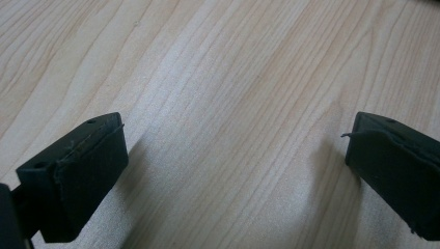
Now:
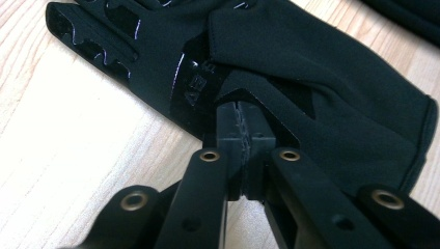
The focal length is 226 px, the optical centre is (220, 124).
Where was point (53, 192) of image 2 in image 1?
hidden
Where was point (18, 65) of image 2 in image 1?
[34, 61]
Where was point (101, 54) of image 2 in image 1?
moved
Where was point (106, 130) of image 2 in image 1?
hidden
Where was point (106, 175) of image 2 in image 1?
hidden
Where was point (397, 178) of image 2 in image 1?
out of view
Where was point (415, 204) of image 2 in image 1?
on the gripper
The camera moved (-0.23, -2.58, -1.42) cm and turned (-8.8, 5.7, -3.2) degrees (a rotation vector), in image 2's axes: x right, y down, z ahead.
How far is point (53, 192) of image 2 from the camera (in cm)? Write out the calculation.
Match in image 1: hidden, so can't triangulate
Estimated depth ≈ 10.2 cm
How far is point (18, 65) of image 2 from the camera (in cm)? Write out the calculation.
Match in image 1: (34, 61)
Lens distortion: small
With the camera's turn undone = (34, 61) rotated by (8.8, -5.7, 3.2) degrees = (-16, 0)
Disparity in y = 0 - 65 = -65 px
Pixels from centre = 0 - 124 = -124 px
Depth = (focal length × move down - pixels from centre × move ahead) / disparity = (226 × (-2.58) - (-124) × (-1.42)) / (-65) = (-583.08 - 176.08) / (-65) = -759.16 / (-65) = 11.7 cm
